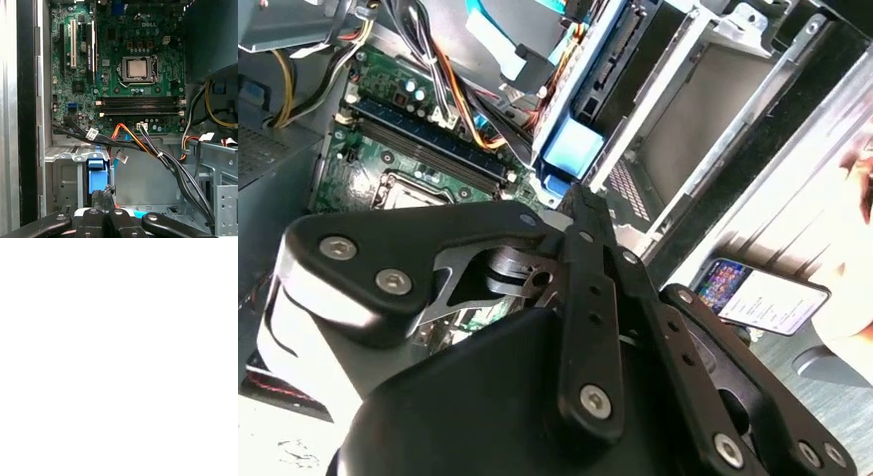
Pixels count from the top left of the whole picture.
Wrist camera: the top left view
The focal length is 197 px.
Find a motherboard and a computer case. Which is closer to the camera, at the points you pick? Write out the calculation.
Motherboard: at (130, 64), depth ≈ 35.7 cm
Computer case: at (26, 99), depth ≈ 20.6 cm
Depths: 20.6 < 35.7
Answer: computer case
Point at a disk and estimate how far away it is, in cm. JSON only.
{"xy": [98, 171], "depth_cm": 22.3}
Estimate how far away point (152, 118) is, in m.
0.357
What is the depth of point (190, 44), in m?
0.354
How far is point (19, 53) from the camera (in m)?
0.205
